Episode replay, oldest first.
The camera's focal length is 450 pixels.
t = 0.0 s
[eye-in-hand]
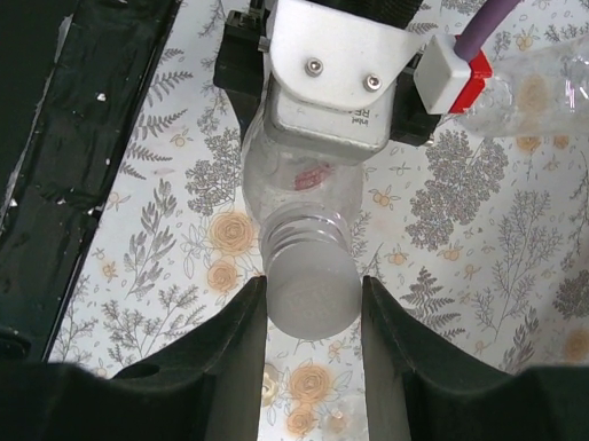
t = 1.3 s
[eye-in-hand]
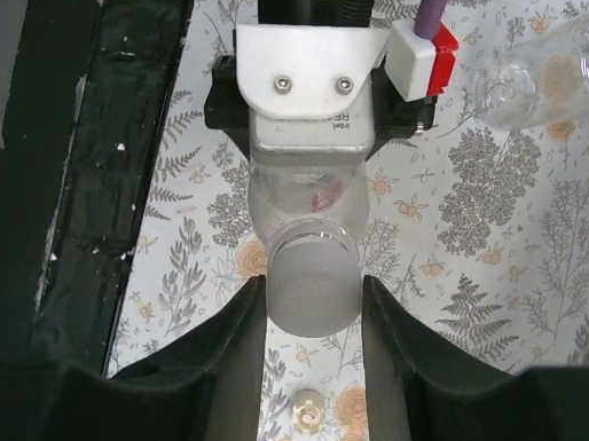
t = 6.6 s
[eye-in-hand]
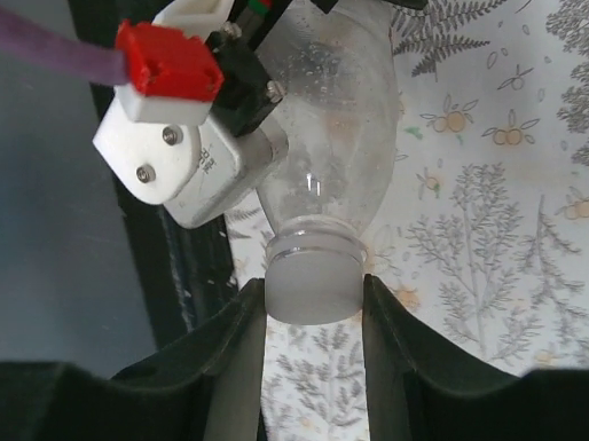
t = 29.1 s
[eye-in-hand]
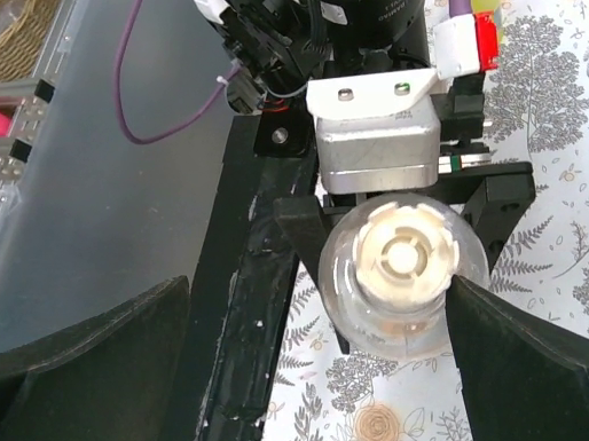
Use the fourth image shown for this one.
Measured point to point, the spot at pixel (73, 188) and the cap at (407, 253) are 25.3 inches apart.
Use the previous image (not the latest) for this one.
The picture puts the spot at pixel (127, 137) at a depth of 5.3 inches.
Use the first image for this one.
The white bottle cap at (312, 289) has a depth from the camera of 5.5 inches.
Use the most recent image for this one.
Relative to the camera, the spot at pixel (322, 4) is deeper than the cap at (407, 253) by 2.7 inches.
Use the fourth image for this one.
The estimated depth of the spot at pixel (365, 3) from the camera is 7.6 inches.
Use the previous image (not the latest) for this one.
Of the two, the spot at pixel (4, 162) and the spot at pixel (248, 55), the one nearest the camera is the spot at pixel (248, 55).
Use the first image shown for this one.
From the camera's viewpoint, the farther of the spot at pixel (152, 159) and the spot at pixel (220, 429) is the spot at pixel (152, 159).
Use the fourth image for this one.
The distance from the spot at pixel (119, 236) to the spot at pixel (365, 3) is 19.2 inches.
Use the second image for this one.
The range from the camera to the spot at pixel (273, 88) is 5.7 inches.
